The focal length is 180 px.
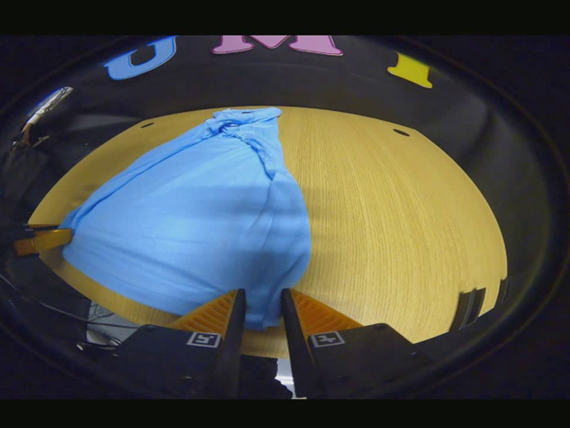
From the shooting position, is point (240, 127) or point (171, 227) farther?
point (240, 127)

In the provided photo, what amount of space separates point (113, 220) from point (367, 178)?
38.7 cm

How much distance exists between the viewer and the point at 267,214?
0.615 ft

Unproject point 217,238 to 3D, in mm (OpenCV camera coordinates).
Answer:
(-67, 26, 168)

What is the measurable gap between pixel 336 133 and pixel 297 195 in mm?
264

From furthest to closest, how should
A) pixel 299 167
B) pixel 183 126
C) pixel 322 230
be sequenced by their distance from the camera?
pixel 183 126, pixel 299 167, pixel 322 230

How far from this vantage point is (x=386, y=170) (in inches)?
10.72

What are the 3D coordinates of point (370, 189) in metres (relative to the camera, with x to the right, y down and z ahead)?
(0.122, -0.041, 0.230)

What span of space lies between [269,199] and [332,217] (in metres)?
0.073

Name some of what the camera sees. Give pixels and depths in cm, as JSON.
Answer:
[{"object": "shirt", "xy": [202, 220], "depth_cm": 18.0}, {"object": "table", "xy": [398, 226], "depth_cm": 19.1}]

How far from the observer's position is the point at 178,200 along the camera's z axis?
196 mm

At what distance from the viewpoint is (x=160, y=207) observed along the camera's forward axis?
0.612 ft

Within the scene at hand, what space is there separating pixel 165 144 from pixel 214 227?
0.951 ft

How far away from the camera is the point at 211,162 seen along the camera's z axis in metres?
0.248

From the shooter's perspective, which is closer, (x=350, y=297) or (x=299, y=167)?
(x=350, y=297)

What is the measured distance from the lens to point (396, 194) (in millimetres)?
229

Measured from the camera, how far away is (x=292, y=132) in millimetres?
337

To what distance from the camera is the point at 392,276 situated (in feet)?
0.487
